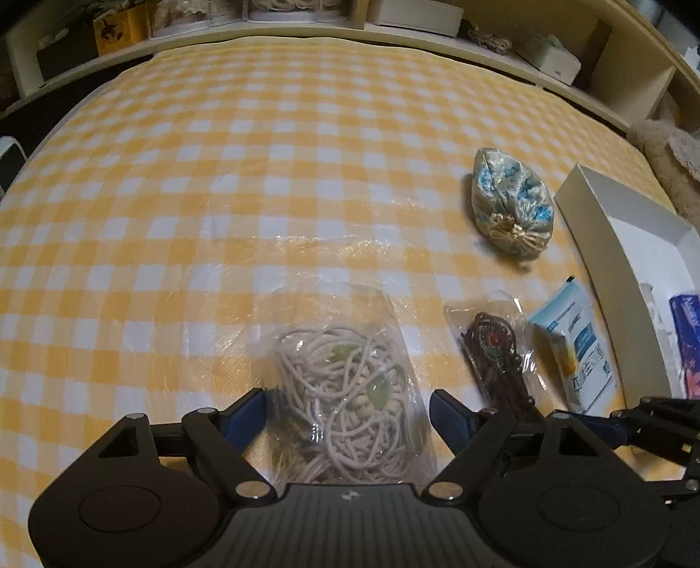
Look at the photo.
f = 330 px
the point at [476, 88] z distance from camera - 357 mm
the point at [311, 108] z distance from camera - 270 mm
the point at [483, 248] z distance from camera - 234 mm
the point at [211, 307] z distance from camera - 176 mm
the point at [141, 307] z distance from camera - 167 mm
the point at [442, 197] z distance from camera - 247 mm
